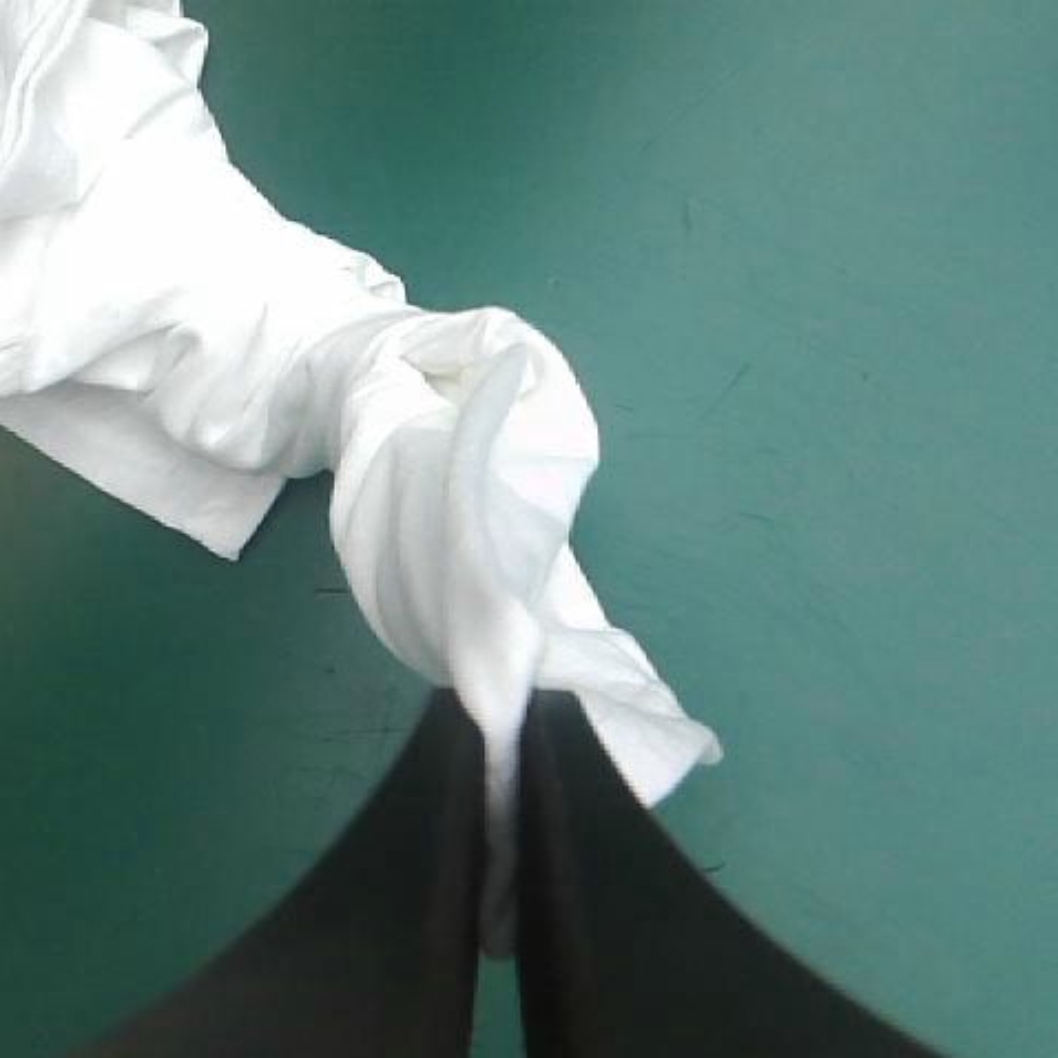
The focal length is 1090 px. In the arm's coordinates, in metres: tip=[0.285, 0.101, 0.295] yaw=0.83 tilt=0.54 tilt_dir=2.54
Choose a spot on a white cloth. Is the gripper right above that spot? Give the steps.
White cloth: pixel (12, 178)
Spot straight below the gripper: (549, 705)
Error right in the picture ≈ -0.114 m
Error up in the picture ≈ 0.115 m
Picture right, in the arm's axes = (cos(yaw), sin(yaw)) = (cos(0.83), sin(0.83)) = (0.675, 0.738)
Picture up, in the arm's axes = (-sin(yaw), cos(yaw)) = (-0.738, 0.675)
Move = error right × picture right + error up × picture up = -0.114 × (0.675, 0.738) + 0.115 × (-0.738, 0.675) = (-0.162, -0.007) m
Target = tip + move = (0.285, 0.101) + (-0.162, -0.007) = (0.123, 0.094) m
Length of the move = √((-0.162)² + (-0.007)²) = 0.162 m
Lined up (within 0.02 m)? 0.162 ≥ 0.02, so no
